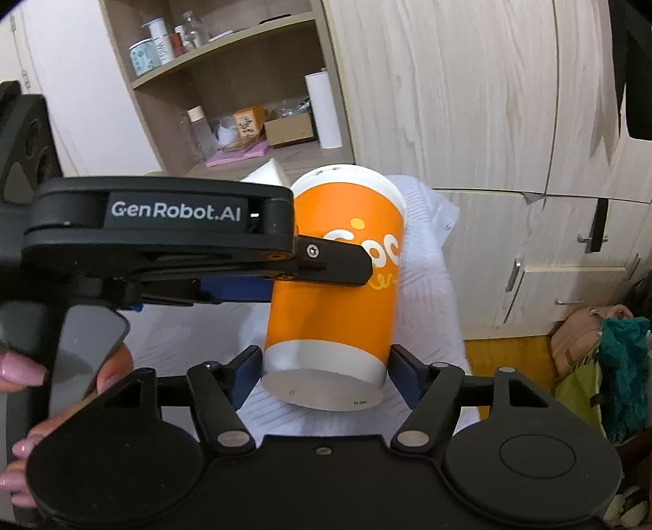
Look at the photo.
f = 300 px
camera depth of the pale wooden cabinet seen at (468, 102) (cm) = 39.7
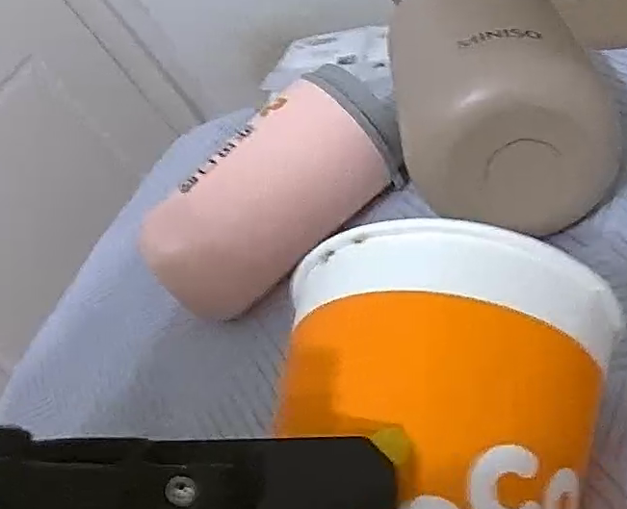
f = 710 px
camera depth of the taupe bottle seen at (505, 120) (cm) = 21.7
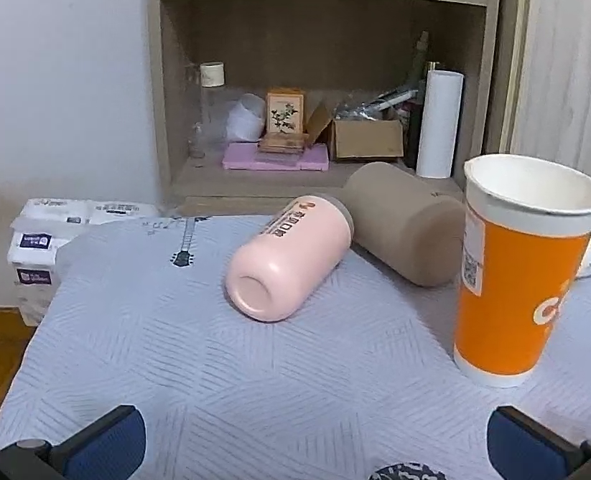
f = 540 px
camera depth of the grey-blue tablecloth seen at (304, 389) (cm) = 32.5
